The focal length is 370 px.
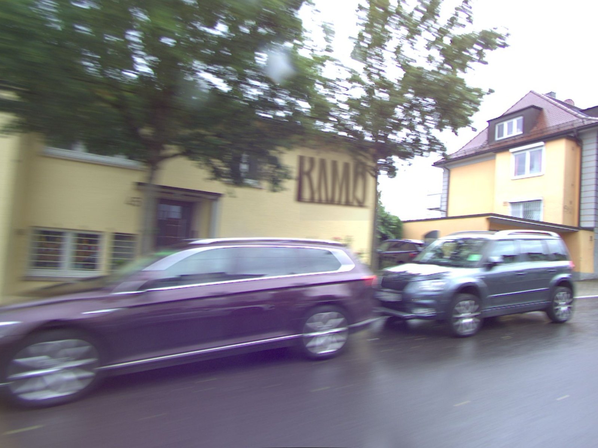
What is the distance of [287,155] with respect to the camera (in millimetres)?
12379

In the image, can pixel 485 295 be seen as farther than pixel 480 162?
No

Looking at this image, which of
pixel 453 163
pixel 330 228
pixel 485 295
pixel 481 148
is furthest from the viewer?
pixel 453 163

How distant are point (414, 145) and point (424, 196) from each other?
20.2 m

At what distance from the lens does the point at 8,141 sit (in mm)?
8321

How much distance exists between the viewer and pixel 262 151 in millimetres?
7346

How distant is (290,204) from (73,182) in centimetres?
622

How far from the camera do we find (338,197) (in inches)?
526

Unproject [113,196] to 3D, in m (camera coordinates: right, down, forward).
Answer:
(-5.03, -0.72, 10.12)

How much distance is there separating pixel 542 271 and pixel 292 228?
748 cm

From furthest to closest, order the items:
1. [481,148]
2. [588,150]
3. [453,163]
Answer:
[453,163] > [481,148] > [588,150]

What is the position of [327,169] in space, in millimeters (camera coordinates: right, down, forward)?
(1053, -1908, 13458)

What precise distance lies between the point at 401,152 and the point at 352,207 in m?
3.32

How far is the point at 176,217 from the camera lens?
428 inches

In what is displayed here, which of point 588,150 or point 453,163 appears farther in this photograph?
point 453,163

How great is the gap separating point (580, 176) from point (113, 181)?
21.4 meters

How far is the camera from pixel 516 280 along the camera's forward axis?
20.3 ft

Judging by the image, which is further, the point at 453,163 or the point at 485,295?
the point at 453,163

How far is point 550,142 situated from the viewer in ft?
63.1

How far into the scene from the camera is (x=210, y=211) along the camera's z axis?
11264 millimetres

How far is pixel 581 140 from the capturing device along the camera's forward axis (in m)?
18.8

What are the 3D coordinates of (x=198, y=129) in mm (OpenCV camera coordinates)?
(-2063, -1868, 7607)

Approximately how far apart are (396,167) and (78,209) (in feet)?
28.2
